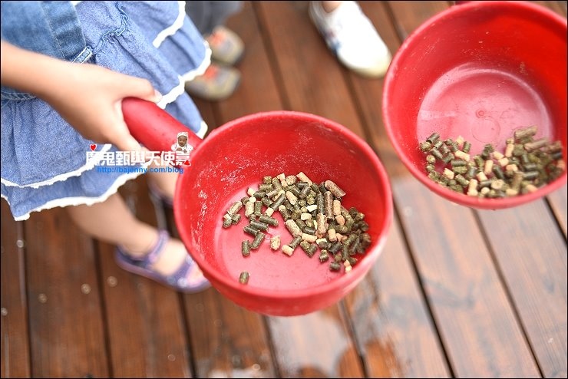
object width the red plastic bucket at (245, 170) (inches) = 7.2
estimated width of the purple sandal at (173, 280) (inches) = 2.4
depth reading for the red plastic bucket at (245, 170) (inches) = 34.0
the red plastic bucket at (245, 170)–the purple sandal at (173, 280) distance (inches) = 11.1
